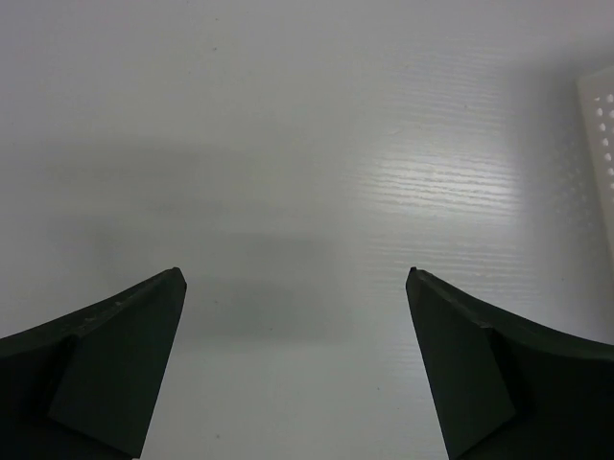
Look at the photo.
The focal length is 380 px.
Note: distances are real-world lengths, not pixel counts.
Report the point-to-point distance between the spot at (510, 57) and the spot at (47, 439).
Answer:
roughly 0.275 m
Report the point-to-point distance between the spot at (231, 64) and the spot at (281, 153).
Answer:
roughly 0.062 m
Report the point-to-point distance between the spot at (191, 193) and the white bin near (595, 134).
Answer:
roughly 0.256 m
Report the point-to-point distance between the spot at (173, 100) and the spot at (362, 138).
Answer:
roughly 0.119 m
